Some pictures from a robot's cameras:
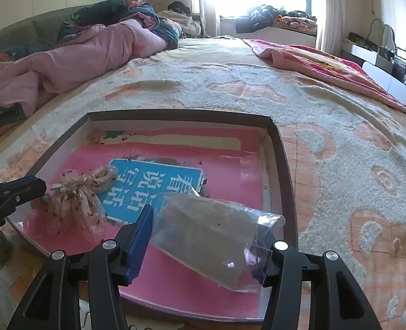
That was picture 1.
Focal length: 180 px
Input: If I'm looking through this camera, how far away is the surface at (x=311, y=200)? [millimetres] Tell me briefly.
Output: I'd estimate 175 mm.
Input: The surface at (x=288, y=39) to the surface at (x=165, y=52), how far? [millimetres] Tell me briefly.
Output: I get 2061 mm.
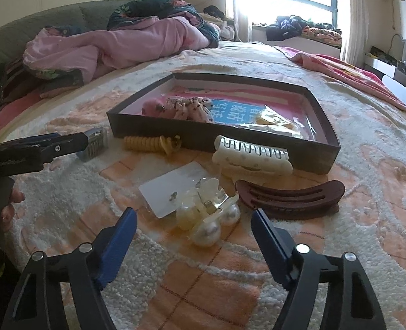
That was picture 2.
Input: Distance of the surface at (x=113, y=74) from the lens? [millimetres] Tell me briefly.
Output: About 596 mm.
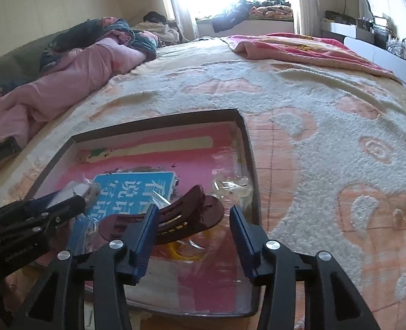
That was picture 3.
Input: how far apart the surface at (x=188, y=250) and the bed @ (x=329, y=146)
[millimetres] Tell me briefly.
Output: The distance is about 214 mm.
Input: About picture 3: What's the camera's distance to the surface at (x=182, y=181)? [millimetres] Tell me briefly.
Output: 201 mm or so.
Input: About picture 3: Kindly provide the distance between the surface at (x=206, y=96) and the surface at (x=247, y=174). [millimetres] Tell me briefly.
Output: Roughly 250 mm.
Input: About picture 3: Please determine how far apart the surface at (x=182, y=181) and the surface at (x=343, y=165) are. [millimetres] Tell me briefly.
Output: roughly 197 mm
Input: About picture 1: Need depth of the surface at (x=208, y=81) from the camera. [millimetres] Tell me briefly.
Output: 424 mm.
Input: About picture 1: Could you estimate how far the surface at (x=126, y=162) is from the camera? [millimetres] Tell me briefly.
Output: Depth: 216 mm.
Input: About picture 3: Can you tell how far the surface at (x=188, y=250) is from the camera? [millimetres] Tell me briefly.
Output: Looks like 125 mm.
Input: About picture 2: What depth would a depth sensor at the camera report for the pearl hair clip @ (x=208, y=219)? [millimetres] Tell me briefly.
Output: 117 mm from the camera.
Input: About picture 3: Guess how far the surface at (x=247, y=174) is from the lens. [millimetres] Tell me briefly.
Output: That's 169 mm.
